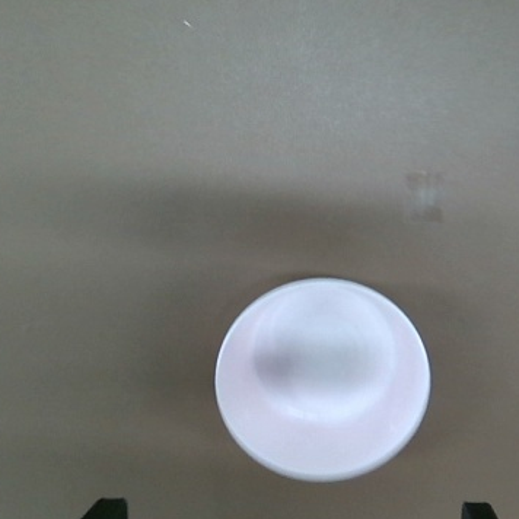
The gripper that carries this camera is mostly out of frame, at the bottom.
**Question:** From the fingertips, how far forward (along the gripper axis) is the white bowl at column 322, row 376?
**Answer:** 0.199 metres

